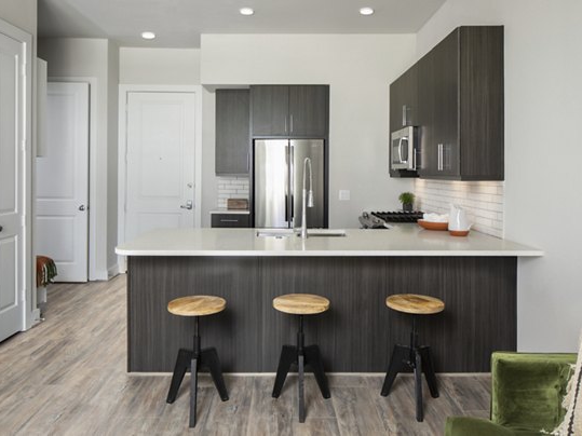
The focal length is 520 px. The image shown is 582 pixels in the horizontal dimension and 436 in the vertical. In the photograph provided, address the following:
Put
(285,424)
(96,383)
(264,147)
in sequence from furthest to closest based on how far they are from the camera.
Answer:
(264,147)
(96,383)
(285,424)

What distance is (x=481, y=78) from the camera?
11.6ft

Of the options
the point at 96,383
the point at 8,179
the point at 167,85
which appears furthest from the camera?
the point at 167,85

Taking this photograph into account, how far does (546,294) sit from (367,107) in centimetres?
337

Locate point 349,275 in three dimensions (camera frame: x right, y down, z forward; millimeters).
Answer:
(384, 380, 3436)

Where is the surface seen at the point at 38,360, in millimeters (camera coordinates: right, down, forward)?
(-1789, 1013, 3669)

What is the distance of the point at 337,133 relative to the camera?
19.3 ft

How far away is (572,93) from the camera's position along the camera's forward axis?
2.73 m

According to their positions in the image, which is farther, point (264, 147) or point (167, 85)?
point (167, 85)

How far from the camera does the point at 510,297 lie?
3421mm

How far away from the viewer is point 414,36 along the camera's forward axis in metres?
5.84

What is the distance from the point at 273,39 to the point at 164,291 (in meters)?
3.54

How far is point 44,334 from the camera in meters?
4.29

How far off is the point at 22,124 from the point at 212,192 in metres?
2.79

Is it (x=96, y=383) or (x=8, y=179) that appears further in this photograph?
(x=8, y=179)

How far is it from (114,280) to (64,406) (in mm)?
3686

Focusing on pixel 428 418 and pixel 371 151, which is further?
pixel 371 151

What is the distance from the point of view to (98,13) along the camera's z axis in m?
5.22

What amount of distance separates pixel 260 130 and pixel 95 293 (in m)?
2.58

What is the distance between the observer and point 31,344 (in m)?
4.01

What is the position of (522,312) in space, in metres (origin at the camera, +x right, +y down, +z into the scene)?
(1.47, 0.60, 3.34)

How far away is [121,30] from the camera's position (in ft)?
19.1

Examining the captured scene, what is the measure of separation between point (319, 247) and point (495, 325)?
1.30m
